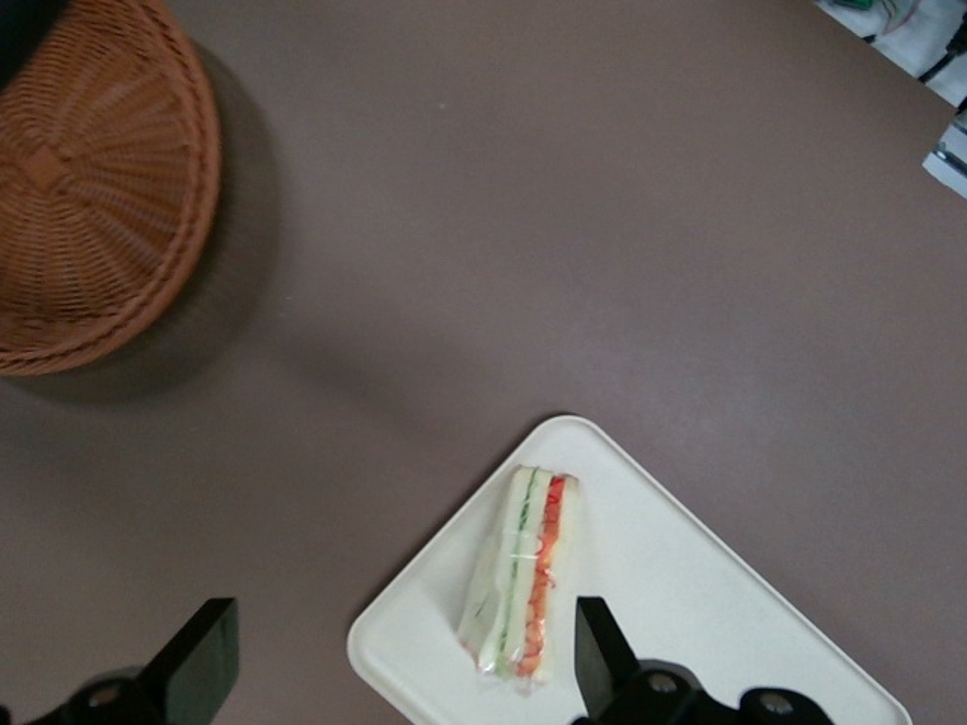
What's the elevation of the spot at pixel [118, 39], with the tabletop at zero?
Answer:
Roughly 18mm
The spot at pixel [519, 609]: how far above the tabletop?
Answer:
Roughly 78mm
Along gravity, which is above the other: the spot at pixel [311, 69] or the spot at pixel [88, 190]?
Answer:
The spot at pixel [88, 190]
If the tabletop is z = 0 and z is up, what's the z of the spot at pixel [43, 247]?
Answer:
Roughly 21mm
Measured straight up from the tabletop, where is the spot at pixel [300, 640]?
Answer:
Roughly 0mm
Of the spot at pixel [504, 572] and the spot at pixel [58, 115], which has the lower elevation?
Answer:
The spot at pixel [58, 115]
